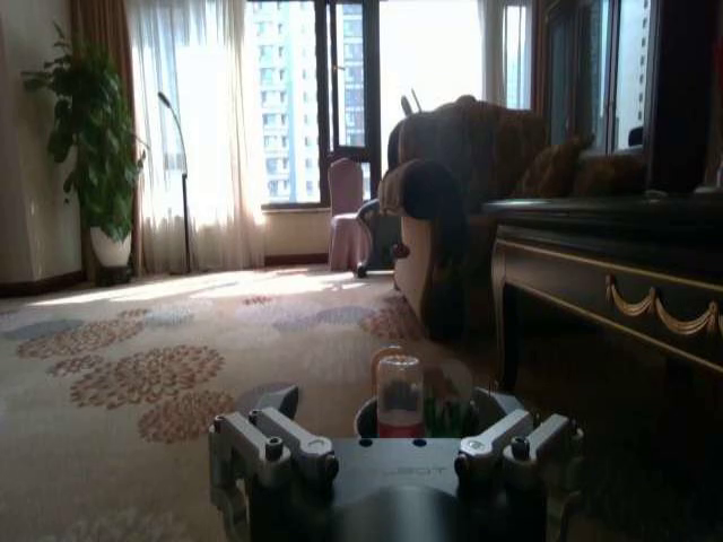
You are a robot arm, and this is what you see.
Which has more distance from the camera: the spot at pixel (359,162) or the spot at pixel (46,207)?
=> the spot at pixel (359,162)
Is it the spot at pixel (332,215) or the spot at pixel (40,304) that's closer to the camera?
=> The spot at pixel (40,304), by the look of it.
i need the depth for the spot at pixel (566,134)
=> The spot at pixel (566,134) sits about 371 centimeters away.
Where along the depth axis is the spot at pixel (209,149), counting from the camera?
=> It's roughly 398 centimeters from the lens.
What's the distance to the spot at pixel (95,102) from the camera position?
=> About 316 centimeters from the camera.
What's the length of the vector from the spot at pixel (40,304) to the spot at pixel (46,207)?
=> About 85 centimeters, straight-line.
